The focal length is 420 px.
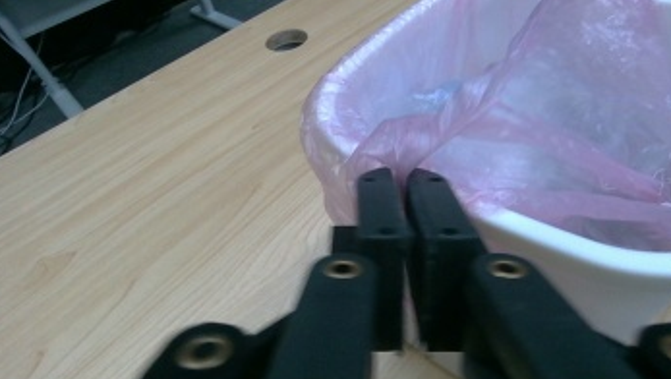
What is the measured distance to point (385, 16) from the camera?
50.0cm

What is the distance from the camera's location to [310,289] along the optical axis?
6.9 cm

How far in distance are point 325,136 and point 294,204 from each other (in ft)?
0.666

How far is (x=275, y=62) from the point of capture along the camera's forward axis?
0.468 m

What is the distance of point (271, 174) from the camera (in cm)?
34.7

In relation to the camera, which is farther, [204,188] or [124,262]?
[204,188]

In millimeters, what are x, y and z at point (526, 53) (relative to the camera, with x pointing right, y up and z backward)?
(73, 52, -156)

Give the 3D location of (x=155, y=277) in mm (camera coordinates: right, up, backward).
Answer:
(-124, -61, -297)

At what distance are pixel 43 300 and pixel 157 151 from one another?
0.493 ft

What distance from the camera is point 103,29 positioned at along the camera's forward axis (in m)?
2.042

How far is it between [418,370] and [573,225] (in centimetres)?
13.9

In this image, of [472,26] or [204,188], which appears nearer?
[472,26]

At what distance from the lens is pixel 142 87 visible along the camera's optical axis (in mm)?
475

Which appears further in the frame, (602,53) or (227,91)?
(227,91)

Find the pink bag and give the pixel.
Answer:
(555, 132)

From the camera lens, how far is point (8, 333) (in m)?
0.288

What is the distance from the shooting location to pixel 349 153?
0.119m

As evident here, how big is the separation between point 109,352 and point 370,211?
24.8 cm
